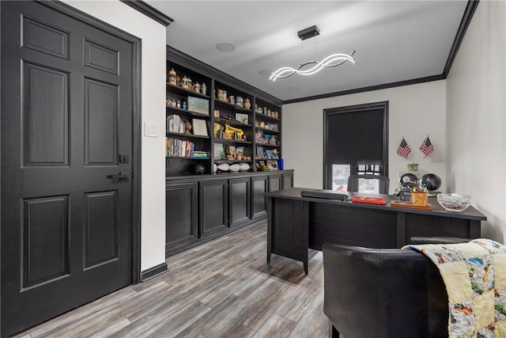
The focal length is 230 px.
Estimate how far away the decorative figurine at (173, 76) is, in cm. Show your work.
Endpoints: (172, 68), (172, 84)
Real size ≈ 22.3 cm
Size in the image = 84 - 68 = 16 px
Depth = focal length * real size / size in the image = 230 * 22.3 / 16 = 320.6 cm
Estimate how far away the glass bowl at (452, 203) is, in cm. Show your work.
Endpoints: (437, 201), (471, 201)
Real size ≈ 24.9 cm
Size in the image = 471 - 437 = 34 px
Depth = focal length * real size / size in the image = 230 * 24.9 / 34 = 168.4 cm
